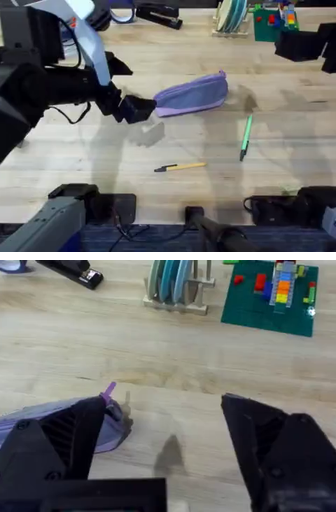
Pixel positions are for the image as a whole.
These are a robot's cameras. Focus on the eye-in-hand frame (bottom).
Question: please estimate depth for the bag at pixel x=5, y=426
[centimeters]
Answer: The camera is 35 cm from the bag at pixel x=5, y=426.

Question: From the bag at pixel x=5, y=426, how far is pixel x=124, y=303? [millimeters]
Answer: I get 318 mm.

